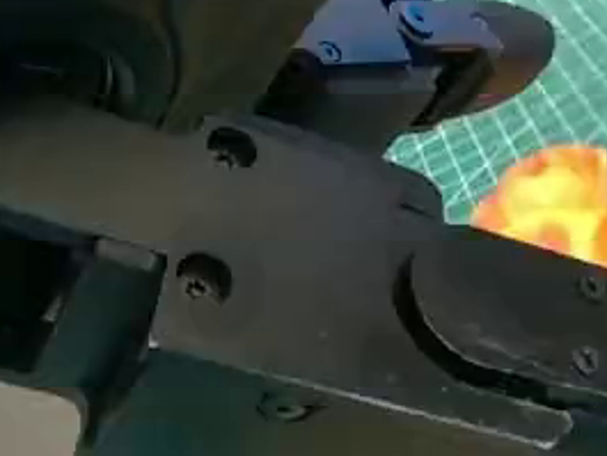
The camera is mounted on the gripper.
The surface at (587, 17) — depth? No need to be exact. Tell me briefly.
The surface at (587, 17) appears at a camera distance of 31 centimetres.
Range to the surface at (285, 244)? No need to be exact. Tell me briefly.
Along the camera's viewing axis, the surface at (285, 244) is 7 centimetres out.
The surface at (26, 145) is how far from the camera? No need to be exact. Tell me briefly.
The camera is separated from the surface at (26, 145) by 7 centimetres.
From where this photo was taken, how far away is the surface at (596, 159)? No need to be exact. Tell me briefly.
The surface at (596, 159) has a depth from the camera of 21 centimetres.
